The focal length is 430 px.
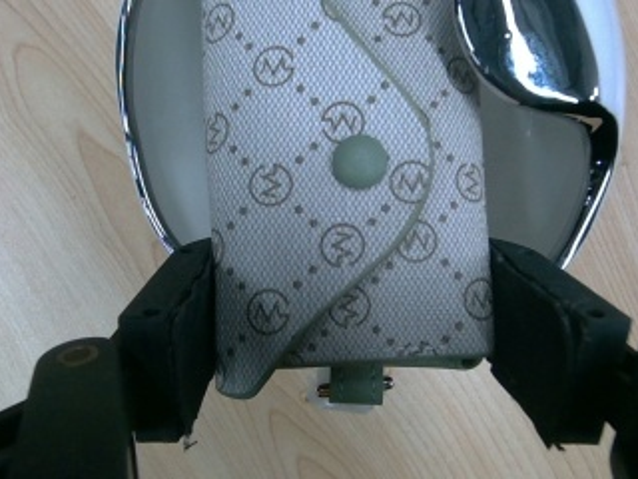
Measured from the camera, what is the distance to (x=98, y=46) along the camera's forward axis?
18.2 centimetres

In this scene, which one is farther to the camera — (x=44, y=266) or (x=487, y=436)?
(x=487, y=436)

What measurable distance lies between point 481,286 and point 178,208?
8.9 centimetres

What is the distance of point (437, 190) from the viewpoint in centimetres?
8.4

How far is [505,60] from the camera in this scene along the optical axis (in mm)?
84

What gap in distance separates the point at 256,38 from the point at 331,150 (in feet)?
0.087

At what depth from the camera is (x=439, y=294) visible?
0.275ft

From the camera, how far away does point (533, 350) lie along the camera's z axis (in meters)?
0.076

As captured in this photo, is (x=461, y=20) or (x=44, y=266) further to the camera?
(x=44, y=266)

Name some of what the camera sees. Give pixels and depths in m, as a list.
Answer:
- chrome-rimmed tray (146,200): 0.124 m
- monogrammed key pouch (345,190): 0.082 m

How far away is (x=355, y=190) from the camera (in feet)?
0.270

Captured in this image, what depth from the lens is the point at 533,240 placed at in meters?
0.106

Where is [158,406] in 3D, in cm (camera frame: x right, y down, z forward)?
(-2.6, 2.7, 7.0)

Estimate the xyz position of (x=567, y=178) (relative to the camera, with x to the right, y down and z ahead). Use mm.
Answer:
(60, -15, 105)

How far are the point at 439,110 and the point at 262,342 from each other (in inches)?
2.23

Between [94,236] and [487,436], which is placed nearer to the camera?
[94,236]

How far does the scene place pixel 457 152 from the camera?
8.5 centimetres
